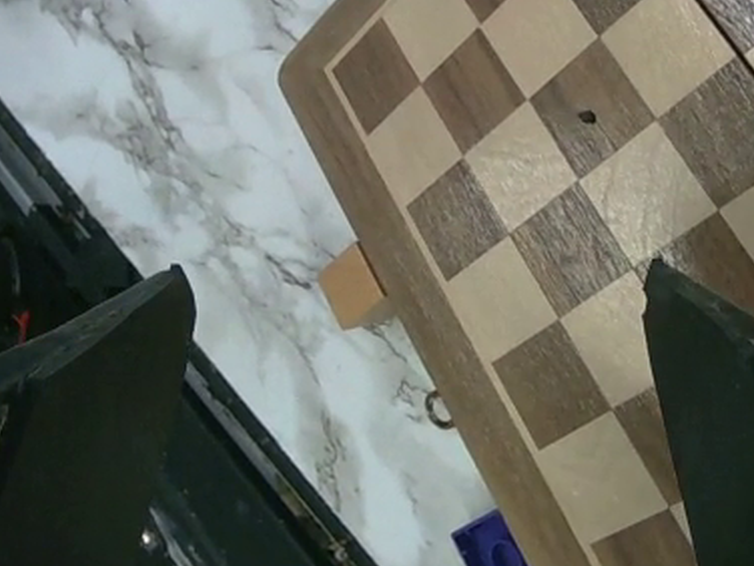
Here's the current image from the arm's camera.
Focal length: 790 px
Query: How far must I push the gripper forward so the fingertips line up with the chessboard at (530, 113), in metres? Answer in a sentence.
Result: In the gripper's forward direction, the gap from the tips to the chessboard at (530, 113) measures 0.094 m.
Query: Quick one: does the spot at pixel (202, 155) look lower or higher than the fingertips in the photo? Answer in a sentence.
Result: The spot at pixel (202, 155) is higher in the photo.
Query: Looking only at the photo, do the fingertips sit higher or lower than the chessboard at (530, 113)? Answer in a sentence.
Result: The fingertips are lower in the photo.
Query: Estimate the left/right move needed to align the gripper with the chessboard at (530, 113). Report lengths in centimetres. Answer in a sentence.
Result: The TCP must translate sideways to align with the chessboard at (530, 113), by 3.2 cm right.
